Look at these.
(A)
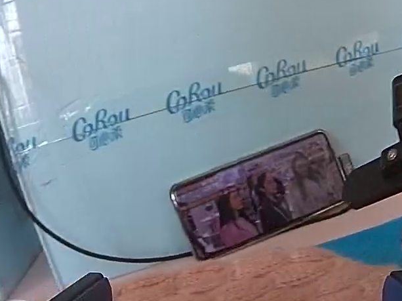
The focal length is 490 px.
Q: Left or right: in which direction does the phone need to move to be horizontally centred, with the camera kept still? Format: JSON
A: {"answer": "left"}
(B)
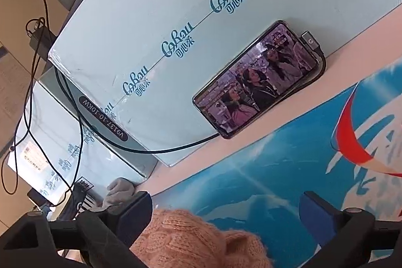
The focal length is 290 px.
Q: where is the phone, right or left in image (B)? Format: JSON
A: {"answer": "right"}
